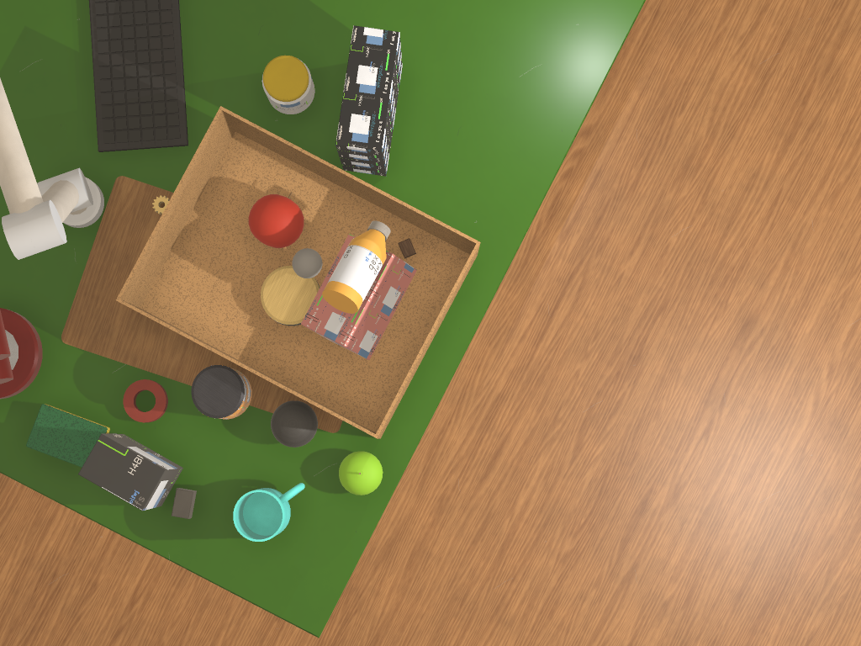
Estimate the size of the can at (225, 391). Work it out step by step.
Actual size ≈ 8.6 cm
Opposite edges: (192, 391), (251, 391)
Apparent size = 251 − 192 = 59 px
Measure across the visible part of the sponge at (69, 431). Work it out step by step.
Actual size ≈ 6.7 cm
Opposite edges: (59, 459), (76, 415)
Apparent size = √((76 − 59)² + (459 − 415)²) = 47 px
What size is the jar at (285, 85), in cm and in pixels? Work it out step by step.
Actual size ≈ 6.7 cm
Opposite edges: (267, 94), (310, 74)
Apparent size = √((310 − 267)² + (94 − 74)²) = 47 px
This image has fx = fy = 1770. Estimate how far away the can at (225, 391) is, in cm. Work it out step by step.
Depth = focal length × actual size / apparent size = 1770 × 8.6 / 59 = 258.0 cm
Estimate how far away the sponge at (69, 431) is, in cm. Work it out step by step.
Depth = focal length × actual size / apparent size = 1770 × 6.7 / 47 = 252.3 cm
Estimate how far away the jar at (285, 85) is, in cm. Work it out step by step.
Depth = focal length × actual size / apparent size = 1770 × 6.7 / 47 = 252.3 cm
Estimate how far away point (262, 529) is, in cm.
254.4
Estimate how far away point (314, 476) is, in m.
2.55
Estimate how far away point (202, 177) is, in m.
2.52
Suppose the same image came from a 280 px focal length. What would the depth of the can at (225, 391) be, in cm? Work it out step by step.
Depth = focal length × actual size / apparent size = 280 × 8.6 / 59 = 40.8 cm
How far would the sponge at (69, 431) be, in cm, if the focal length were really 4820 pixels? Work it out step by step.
Depth = focal length × actual size / apparent size = 4820 × 6.7 / 47 = 687.1 cm
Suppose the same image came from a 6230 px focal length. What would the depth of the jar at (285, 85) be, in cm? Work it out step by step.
Depth = focal length × actual size / apparent size = 6230 × 6.7 / 47 = 888.1 cm
